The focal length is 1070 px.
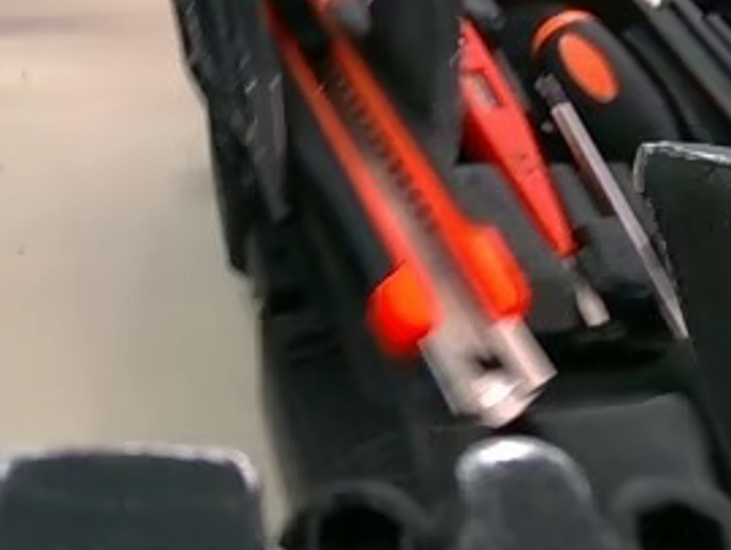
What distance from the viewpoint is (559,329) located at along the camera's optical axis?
24.0cm

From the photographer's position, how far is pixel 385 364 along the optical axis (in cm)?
21.0

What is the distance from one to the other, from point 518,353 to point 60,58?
0.612 feet

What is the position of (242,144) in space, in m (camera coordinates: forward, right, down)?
(0.229, -0.027, -0.028)

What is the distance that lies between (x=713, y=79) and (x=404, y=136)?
11.7cm

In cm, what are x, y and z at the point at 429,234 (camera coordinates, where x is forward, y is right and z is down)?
(21.6, 1.2, -0.9)

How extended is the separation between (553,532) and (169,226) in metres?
0.234

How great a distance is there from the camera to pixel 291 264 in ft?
0.747

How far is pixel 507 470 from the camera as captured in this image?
0.056 meters

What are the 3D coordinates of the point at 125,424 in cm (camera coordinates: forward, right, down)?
(23.7, -5.3, 3.2)

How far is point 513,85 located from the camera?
0.306 m

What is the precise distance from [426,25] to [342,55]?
2.0 centimetres

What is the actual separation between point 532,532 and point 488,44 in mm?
277

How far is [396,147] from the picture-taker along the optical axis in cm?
22.5

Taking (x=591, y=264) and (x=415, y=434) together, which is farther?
(x=591, y=264)

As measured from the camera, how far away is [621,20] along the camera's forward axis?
0.330 m

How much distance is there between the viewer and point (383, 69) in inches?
9.46

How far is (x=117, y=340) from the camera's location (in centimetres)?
25.1

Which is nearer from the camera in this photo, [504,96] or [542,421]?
[542,421]

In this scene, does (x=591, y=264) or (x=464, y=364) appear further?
(x=591, y=264)
